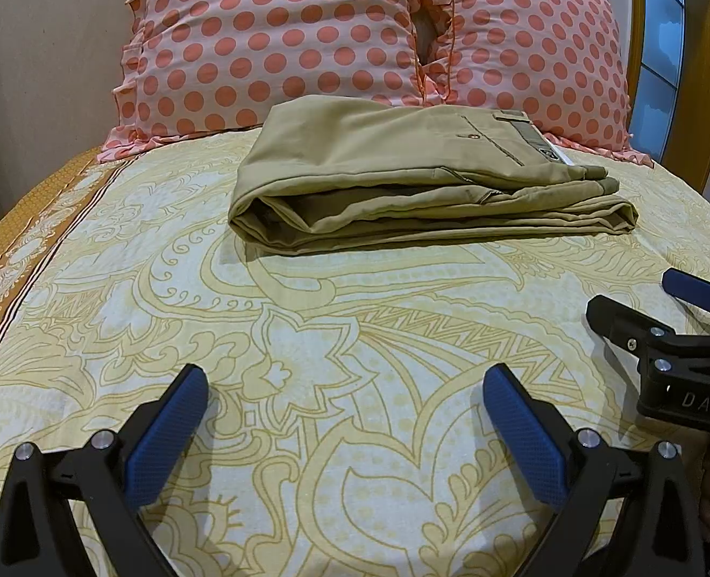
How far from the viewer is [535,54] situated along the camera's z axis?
352 mm

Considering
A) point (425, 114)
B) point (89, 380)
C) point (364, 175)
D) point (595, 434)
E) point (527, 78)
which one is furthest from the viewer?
point (527, 78)

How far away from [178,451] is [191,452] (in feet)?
0.044

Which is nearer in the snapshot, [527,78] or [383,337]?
[383,337]

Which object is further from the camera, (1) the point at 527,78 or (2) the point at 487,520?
(1) the point at 527,78

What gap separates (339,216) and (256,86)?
31.3 cm

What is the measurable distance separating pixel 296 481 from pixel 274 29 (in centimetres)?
46.6

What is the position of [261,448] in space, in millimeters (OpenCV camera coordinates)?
(-30, 52, 95)

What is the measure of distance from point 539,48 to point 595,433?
21.20 inches

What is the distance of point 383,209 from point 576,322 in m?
0.114

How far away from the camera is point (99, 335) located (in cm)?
12.1

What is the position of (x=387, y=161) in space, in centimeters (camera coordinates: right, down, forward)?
(1.9, -7.3, 18.0)

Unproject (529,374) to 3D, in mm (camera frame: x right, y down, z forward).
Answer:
(69, 35, 116)

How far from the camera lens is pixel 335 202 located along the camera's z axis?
166 millimetres

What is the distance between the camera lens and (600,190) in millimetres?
209

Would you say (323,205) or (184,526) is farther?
(323,205)

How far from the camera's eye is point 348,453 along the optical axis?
9.6 centimetres

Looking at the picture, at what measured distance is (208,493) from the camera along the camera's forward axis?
0.268 ft

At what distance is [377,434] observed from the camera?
101 mm

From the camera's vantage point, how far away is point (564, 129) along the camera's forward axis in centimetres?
41.4

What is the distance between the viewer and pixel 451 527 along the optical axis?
0.078 meters

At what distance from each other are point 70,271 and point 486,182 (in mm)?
271

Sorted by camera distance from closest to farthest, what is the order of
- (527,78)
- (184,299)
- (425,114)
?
(184,299)
(425,114)
(527,78)
